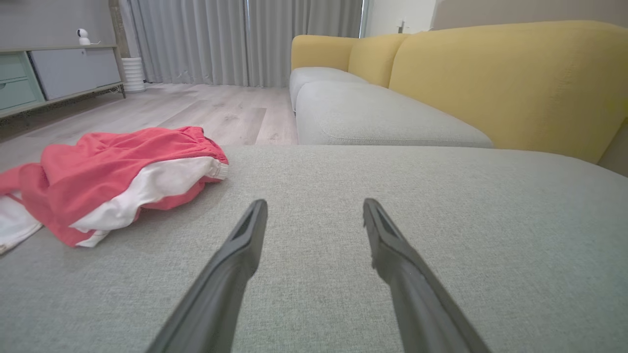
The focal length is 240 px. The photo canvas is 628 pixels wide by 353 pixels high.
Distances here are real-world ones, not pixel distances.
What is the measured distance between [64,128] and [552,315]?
240.1 cm

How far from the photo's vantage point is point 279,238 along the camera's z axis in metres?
0.227

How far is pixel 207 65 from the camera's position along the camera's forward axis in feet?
10.989

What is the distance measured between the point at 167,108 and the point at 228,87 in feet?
4.431

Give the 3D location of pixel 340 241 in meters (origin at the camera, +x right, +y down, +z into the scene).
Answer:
(0.024, 0.052, 0.227)

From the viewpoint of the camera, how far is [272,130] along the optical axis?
68.54 inches

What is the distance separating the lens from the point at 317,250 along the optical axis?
21.7 cm

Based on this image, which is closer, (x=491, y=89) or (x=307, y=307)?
(x=307, y=307)

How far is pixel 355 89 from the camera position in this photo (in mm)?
1204

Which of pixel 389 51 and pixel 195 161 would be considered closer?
pixel 195 161

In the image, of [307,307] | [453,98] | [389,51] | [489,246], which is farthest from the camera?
[389,51]

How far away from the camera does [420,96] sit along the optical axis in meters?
1.221

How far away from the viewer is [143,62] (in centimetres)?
324.2

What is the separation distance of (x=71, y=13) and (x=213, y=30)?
1.499 m

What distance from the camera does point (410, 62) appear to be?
1.334 meters

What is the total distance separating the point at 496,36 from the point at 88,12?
3494 mm

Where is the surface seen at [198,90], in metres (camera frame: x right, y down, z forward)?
(-1.456, -1.216, 2.977)

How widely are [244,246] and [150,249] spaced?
0.601 ft

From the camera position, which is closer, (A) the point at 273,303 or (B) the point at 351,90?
(A) the point at 273,303

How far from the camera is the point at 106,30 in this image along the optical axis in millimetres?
2516

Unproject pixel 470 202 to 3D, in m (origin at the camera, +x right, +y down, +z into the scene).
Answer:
(0.192, 0.019, 0.291)

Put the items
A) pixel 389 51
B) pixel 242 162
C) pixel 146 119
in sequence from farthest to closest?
1. pixel 146 119
2. pixel 389 51
3. pixel 242 162

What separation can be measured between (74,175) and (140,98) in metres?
2.940
